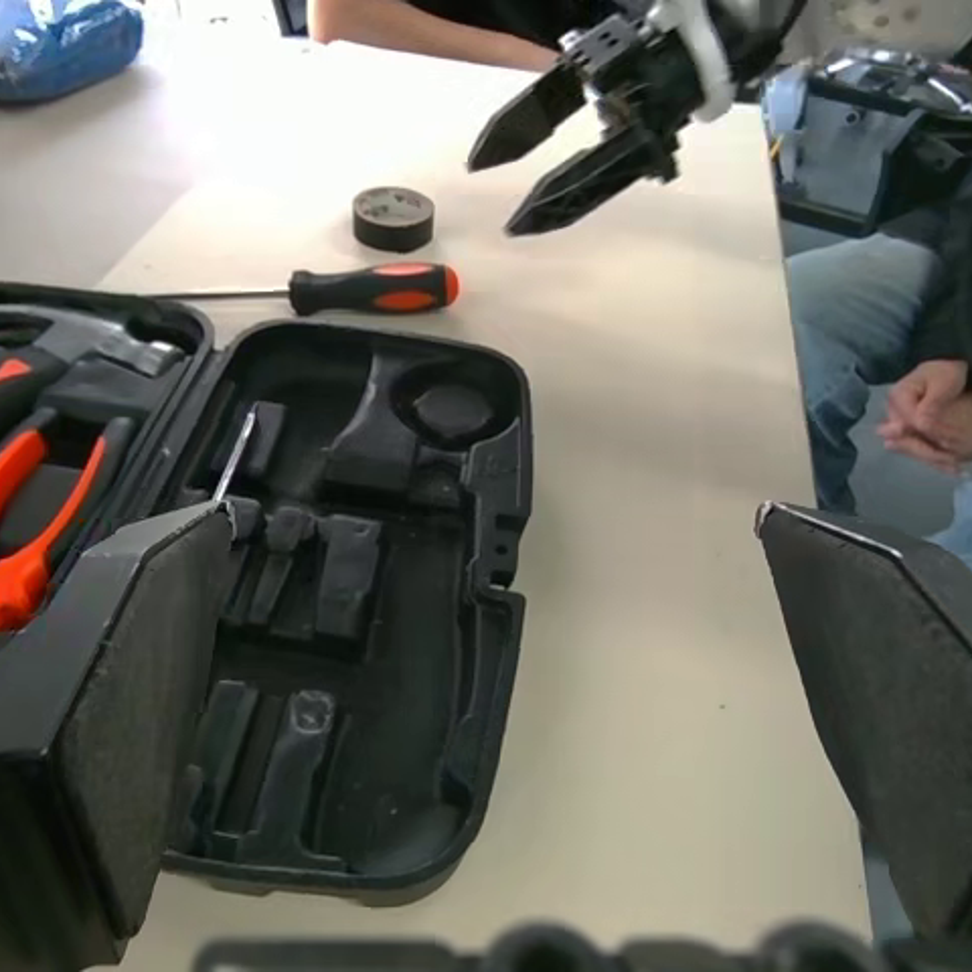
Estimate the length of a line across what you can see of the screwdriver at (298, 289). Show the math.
True span ≈ 15.5 cm
Opposite edges: (177, 292), (458, 287)
Span in the image = √((458 - 177)² + (292 - 287)²) = 281 px
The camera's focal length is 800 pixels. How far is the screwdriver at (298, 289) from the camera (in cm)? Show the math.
Depth = focal length · true span / span in the image = 800 · 15.5 / 281 = 44.1 cm
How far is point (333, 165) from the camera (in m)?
0.557
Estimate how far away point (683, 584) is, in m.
0.313
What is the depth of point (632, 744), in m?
0.266
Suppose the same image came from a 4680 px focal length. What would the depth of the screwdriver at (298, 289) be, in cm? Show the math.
Depth = focal length · true span / span in the image = 4680 · 15.5 / 281 = 258.1 cm
